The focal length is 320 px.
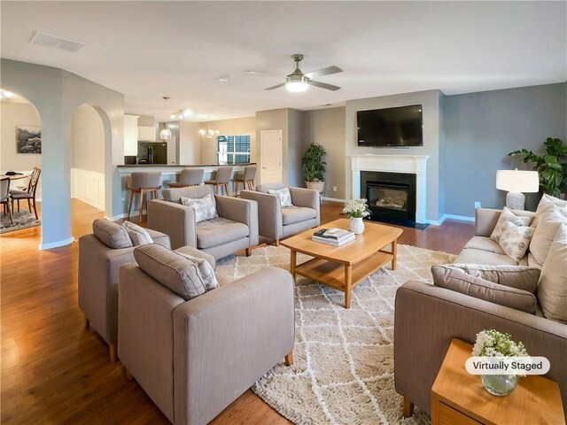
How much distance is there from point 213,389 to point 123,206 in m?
5.72

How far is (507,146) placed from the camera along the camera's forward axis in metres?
5.75

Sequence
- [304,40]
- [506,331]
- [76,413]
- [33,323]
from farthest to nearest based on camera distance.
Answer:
[304,40]
[33,323]
[76,413]
[506,331]

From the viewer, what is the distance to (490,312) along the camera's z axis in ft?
4.35

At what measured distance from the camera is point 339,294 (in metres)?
3.07

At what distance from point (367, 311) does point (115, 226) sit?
6.82 feet

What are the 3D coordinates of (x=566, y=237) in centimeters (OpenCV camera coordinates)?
(153, 14, 174)

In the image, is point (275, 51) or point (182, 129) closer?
point (275, 51)

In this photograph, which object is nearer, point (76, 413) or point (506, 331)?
point (506, 331)

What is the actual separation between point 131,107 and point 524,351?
9061mm

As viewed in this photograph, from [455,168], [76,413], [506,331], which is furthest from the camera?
[455,168]

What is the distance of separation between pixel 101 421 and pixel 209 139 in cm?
1071

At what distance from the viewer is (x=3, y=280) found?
334cm

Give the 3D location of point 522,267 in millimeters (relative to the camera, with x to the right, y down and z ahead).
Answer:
(1162, 269, 1572)

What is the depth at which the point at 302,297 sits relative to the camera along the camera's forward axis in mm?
3027

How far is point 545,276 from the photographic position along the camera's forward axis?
159 cm

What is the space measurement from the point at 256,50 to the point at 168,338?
3.16 meters

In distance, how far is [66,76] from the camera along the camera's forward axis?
447 cm

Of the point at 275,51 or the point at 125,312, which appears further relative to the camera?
the point at 275,51

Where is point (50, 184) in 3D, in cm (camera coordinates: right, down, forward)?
(-319, -38, 443)

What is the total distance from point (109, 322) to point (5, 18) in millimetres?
2812

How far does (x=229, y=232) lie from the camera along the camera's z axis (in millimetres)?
3777

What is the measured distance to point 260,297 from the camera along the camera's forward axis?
5.55 ft
